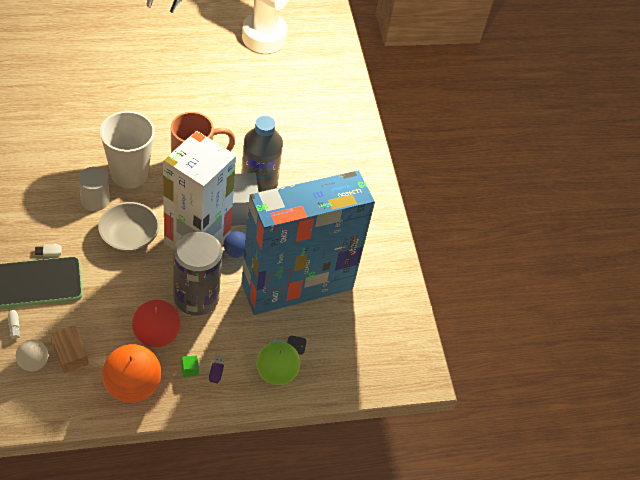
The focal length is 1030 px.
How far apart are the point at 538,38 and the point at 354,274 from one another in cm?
197.5

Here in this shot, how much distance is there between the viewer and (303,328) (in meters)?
1.486

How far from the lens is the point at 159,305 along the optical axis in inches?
55.56

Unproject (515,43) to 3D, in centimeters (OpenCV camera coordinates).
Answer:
(61.3, -61.6, 321.2)

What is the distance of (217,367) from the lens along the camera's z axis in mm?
1424

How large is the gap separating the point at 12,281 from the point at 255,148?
1.321 ft

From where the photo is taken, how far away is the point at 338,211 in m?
1.353

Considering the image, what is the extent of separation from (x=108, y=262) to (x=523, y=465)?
124.5cm

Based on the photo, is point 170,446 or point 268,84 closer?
point 268,84

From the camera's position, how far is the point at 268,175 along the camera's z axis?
1.583 m

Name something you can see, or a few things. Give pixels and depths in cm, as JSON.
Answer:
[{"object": "box", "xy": [305, 240], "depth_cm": 138.0}, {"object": "bowl", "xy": [129, 226], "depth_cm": 155.3}]

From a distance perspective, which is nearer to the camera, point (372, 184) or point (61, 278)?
point (61, 278)

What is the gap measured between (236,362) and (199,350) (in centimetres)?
5.5

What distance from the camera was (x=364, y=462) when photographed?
91.13 inches

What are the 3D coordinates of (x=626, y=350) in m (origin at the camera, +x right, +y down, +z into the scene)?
(0.770, 0.278, 2.576)

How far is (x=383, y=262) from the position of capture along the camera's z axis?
157.3 cm

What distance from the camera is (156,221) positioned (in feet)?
5.054
